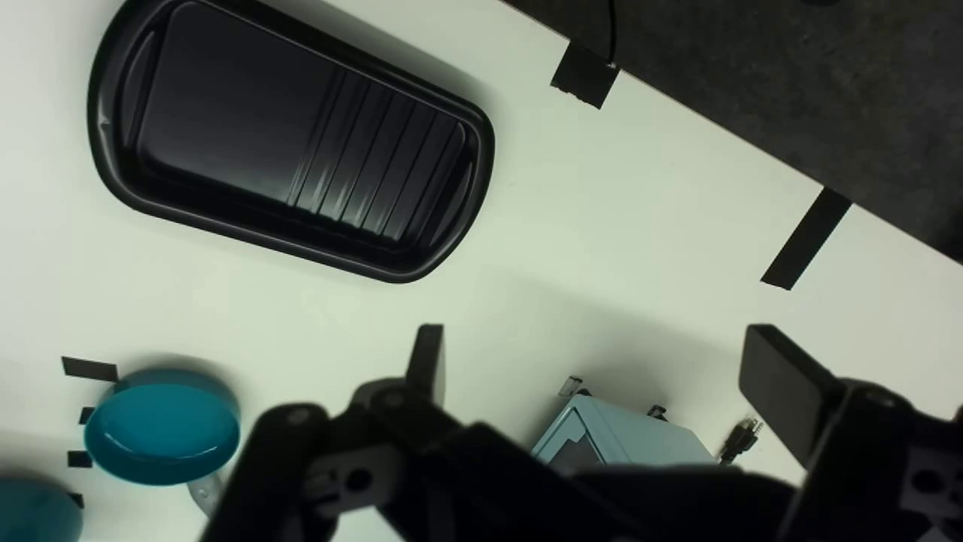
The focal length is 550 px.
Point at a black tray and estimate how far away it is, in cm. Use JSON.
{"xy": [300, 135], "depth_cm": 39.6}
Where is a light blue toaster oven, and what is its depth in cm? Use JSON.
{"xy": [640, 433], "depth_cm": 58.0}
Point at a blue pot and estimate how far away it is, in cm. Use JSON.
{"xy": [34, 512], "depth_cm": 44.9}
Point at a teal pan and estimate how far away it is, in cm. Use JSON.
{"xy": [161, 433], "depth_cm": 47.8}
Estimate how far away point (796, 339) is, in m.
0.67
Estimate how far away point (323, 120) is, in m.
0.40
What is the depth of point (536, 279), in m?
0.52
